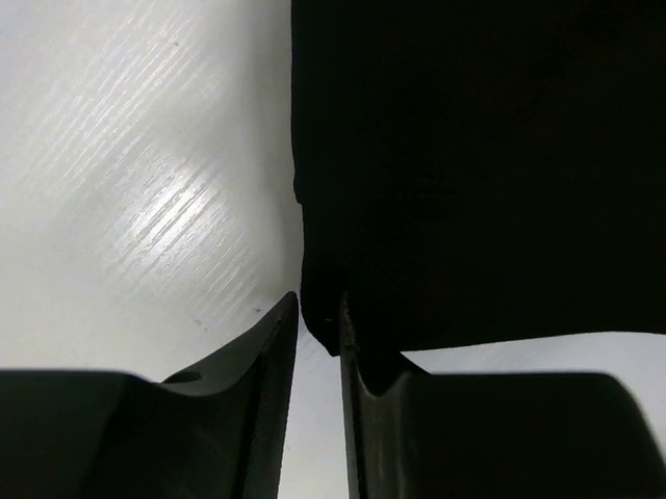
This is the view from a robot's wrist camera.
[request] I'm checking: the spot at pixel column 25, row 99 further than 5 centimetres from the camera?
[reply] yes
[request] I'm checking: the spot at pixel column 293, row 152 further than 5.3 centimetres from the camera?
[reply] yes
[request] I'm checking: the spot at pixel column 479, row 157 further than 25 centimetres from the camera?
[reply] no
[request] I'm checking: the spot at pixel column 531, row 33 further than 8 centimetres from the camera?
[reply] yes
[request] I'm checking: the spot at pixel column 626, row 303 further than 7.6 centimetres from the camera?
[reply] yes
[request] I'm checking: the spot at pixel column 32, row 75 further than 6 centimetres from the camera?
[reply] yes
